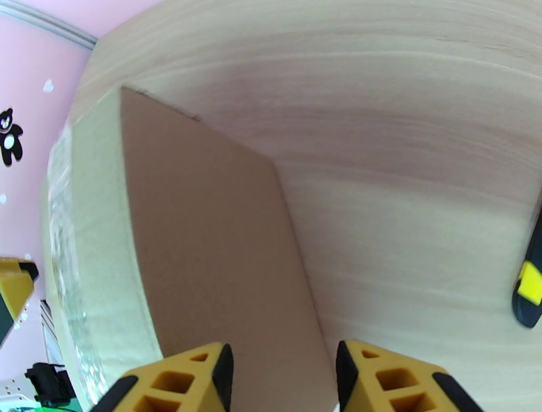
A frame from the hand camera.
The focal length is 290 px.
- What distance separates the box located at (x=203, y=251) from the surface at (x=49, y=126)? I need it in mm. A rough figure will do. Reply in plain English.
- The distance separating the box located at (x=203, y=251) and the surface at (x=49, y=126) is roughly 715 mm.
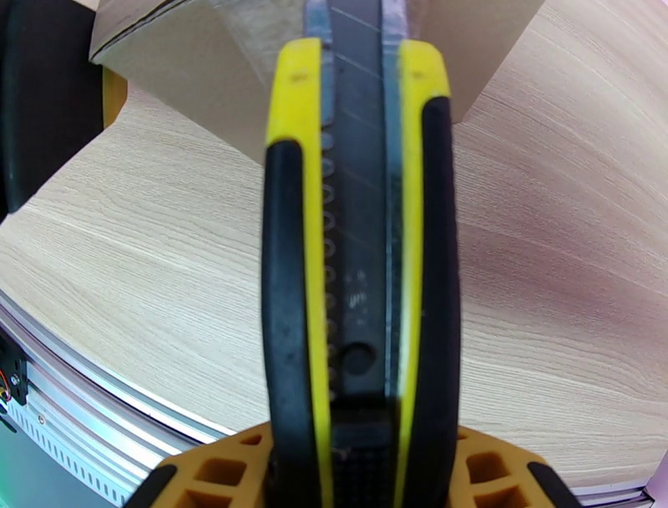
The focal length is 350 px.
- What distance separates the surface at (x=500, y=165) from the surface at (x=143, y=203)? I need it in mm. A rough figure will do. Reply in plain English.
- The distance separating the surface at (x=500, y=165) and the surface at (x=143, y=203) is roughly 252 mm.
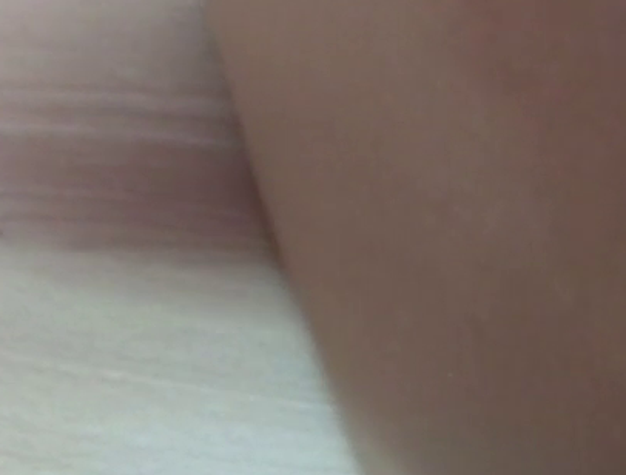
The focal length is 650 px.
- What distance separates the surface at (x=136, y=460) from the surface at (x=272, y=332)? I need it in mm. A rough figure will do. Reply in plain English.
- The distance separating the surface at (x=136, y=460) and the surface at (x=272, y=332) is roughly 68 mm.
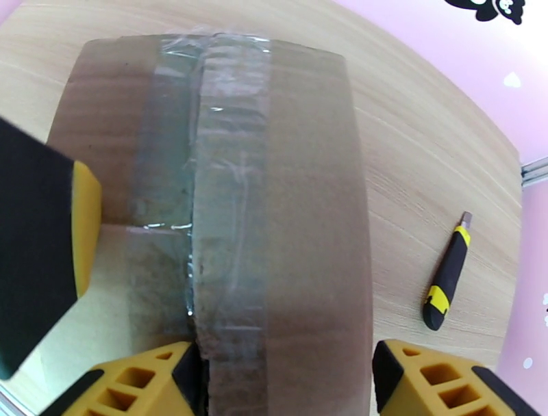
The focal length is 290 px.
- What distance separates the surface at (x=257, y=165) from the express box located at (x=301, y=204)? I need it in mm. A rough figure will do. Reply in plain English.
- The distance separating the surface at (x=257, y=165) and the express box located at (x=301, y=204) is roughly 21 mm.
